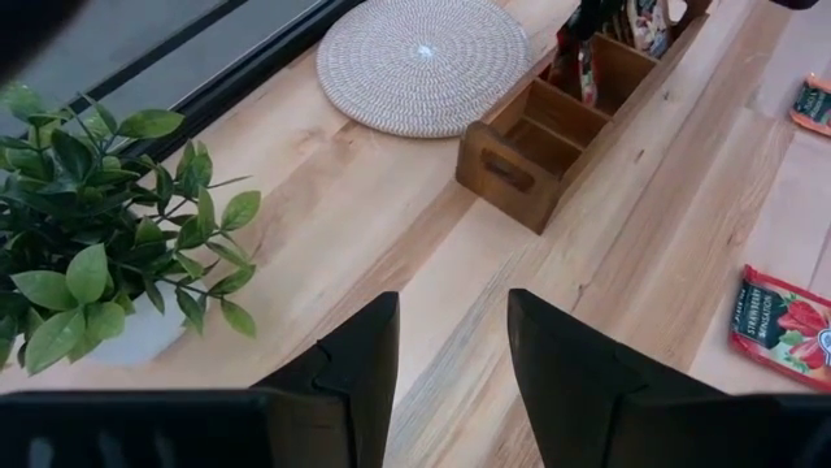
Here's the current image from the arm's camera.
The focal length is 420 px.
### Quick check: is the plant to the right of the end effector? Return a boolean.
False

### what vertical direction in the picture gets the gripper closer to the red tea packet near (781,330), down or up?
Down

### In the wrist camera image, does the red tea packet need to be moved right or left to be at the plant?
Left

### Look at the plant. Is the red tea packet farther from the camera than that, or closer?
Farther

